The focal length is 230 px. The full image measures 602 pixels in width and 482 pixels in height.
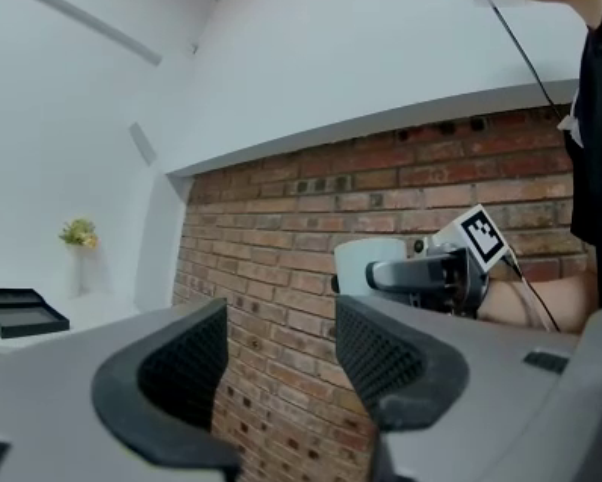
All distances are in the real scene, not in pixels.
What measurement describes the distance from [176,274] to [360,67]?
118.1 centimetres

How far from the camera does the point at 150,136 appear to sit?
0.91 meters

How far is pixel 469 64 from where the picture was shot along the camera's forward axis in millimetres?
331

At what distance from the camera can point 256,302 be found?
0.77 m

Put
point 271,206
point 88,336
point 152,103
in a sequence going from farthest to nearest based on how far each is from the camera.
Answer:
point 152,103, point 271,206, point 88,336

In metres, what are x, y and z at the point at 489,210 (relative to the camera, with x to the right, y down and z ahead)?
(0.418, -0.049, 0.432)

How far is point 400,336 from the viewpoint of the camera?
0.08m

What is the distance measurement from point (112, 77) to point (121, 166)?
50.9 centimetres

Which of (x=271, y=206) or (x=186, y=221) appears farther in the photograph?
(x=186, y=221)

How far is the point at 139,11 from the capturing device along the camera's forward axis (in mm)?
718

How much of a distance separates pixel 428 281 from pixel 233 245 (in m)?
0.76

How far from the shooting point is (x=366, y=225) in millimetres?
592

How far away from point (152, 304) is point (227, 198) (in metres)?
0.67

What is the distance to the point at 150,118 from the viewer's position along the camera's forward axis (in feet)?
2.93

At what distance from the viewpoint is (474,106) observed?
0.37 meters

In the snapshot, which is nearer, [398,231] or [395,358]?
[395,358]

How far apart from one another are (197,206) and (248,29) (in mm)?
925

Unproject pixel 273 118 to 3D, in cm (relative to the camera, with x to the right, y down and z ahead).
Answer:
(-8.2, -36.6, 61.6)

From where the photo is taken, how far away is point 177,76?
0.96m

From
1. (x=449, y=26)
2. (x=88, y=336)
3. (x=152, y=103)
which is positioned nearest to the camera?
(x=88, y=336)

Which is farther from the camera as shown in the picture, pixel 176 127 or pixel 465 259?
pixel 176 127

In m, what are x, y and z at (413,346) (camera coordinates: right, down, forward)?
(0.039, 0.037, 0.075)

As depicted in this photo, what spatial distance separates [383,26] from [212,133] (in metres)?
0.71
